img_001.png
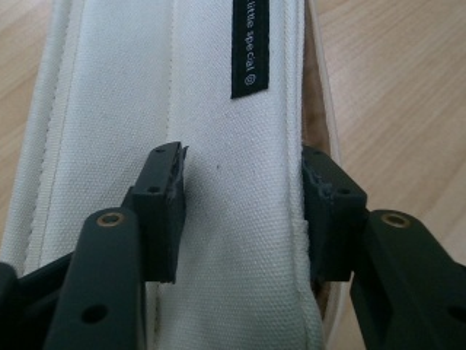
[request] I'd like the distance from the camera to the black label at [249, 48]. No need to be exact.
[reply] 110 mm or so.
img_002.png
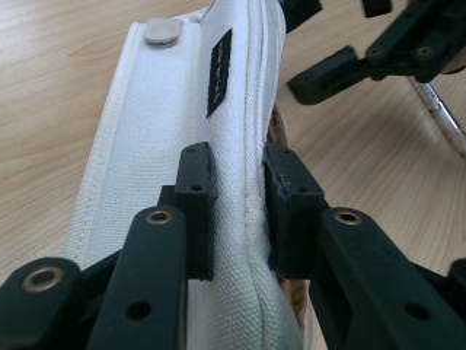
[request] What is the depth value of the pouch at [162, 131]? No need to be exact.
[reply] Roughly 187 mm from the viewpoint.
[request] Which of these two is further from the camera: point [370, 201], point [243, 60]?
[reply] Point [370, 201], by depth.
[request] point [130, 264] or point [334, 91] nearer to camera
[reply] I'd say point [130, 264].
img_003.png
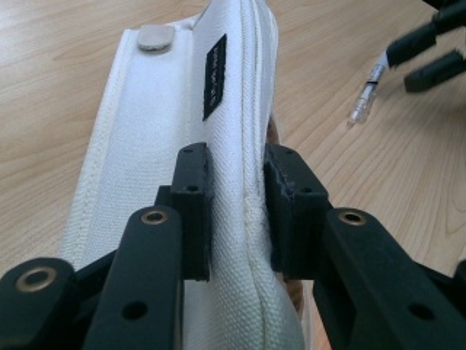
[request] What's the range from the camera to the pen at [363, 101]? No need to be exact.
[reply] 294 mm.
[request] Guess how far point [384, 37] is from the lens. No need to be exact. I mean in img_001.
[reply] I'd estimate 152 mm.
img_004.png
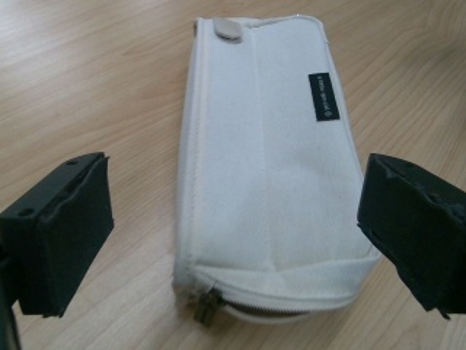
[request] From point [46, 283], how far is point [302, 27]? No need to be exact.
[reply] About 237 mm.
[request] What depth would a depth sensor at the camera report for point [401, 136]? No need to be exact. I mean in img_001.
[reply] The camera is 136 mm from point [401, 136].
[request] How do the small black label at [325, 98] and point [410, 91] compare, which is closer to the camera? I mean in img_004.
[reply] The small black label at [325, 98] is closer to the camera.
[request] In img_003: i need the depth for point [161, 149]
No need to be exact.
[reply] About 183 mm.
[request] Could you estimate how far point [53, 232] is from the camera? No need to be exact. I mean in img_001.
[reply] Roughly 108 mm from the viewpoint.
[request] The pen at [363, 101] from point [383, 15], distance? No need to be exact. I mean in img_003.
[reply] That's roughly 187 mm.
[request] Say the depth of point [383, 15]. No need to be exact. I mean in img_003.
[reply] Roughly 405 mm.
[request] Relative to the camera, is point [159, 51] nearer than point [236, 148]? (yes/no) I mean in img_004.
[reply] No
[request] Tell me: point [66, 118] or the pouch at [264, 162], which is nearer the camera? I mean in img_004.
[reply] Going with the pouch at [264, 162].
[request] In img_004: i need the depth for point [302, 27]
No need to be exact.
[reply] Somewhere near 238 mm.
